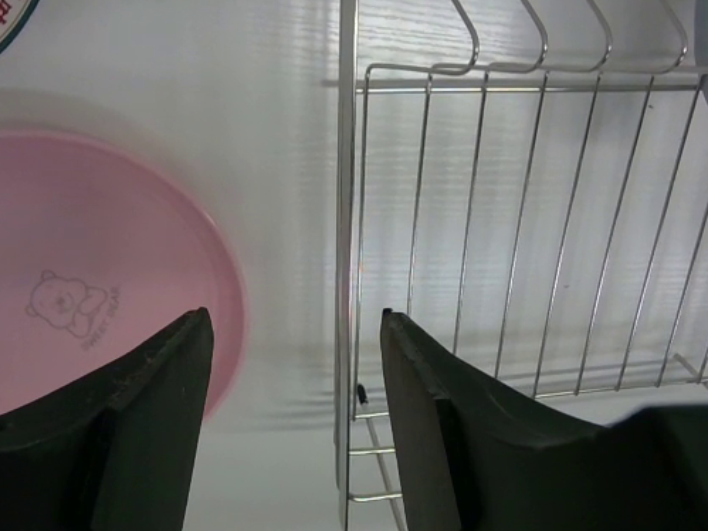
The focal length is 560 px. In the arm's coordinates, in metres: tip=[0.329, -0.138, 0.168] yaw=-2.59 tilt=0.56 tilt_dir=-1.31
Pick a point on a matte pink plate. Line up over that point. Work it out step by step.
Matte pink plate: at (24, 256)
Going straight down, the gripper lands at: (252, 189)
Gap right in the picture ≈ -0.120 m
Gap up in the picture ≈ -0.029 m
Picture right, in the arm's axes = (cos(yaw), sin(yaw)) = (cos(-2.59), sin(-2.59)) = (-0.852, -0.524)
Picture up, in the arm's axes = (-sin(yaw), cos(yaw)) = (0.524, -0.852)
Move = gap right · picture right + gap up · picture up = -0.120 · (-0.852, -0.524) + (-0.029) · (0.524, -0.852) = (0.087, 0.088) m
Goal = tip + move = (0.329, -0.138) + (0.087, 0.088) = (0.416, -0.050) m
Length of the move = √(0.087² + 0.088²) = 0.124 m
Lined up to begin with (within 0.02 m)? 0.124 ≥ 0.02, so no
